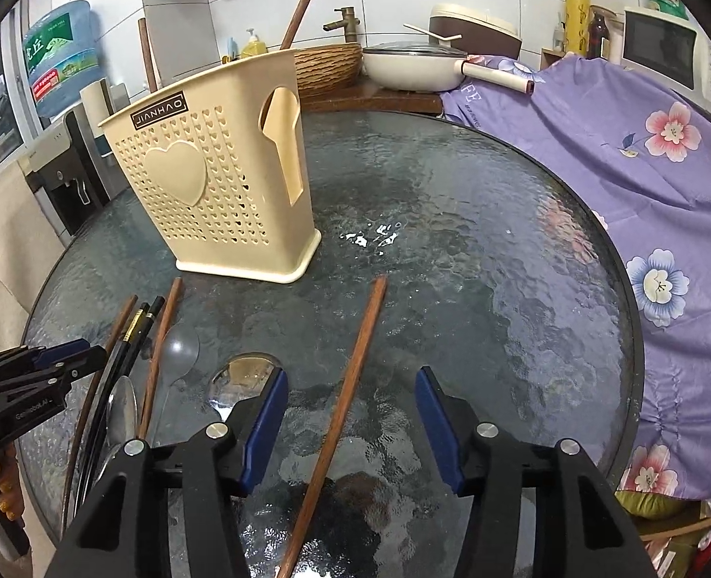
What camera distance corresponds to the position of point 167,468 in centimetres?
5.9

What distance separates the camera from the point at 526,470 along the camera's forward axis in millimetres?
59

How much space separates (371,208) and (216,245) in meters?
0.147

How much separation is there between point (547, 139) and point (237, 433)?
0.737m

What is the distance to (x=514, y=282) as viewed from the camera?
0.664ft

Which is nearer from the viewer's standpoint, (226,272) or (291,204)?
(291,204)

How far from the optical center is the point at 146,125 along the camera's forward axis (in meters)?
0.129

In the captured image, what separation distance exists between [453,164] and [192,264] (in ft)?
1.044

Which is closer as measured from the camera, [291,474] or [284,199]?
[291,474]

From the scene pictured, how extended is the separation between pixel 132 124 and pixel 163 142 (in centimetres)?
3.2

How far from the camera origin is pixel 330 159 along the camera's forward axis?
0.369 meters

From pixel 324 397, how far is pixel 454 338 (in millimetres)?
87

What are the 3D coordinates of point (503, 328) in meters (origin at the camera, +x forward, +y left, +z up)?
(0.178, -0.098, -0.026)

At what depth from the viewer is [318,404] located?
6.13 inches

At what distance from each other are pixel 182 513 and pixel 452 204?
0.331 metres

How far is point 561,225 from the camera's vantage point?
0.247 m

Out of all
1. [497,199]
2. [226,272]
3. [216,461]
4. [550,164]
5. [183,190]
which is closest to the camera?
[216,461]

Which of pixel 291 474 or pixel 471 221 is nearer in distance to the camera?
pixel 291 474

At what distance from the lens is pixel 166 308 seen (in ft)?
0.675

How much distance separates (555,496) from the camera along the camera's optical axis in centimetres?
4.8

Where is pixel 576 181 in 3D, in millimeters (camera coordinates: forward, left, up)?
(465, -464, 228)

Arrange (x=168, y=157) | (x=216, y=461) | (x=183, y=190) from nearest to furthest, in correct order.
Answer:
(x=216, y=461) → (x=168, y=157) → (x=183, y=190)

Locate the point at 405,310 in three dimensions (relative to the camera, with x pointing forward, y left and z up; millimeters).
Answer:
(195, -33, -14)
